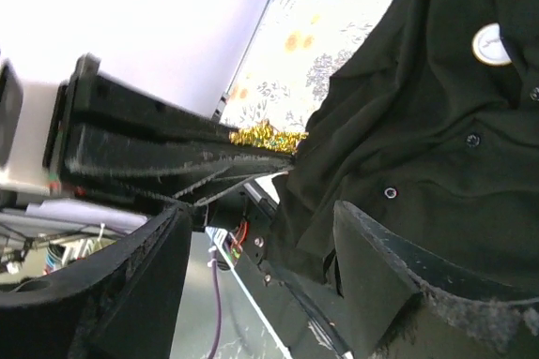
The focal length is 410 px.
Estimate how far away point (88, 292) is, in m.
0.068
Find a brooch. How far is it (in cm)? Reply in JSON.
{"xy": [266, 136], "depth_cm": 23.6}
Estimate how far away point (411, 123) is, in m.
0.414
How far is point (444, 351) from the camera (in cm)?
5.8
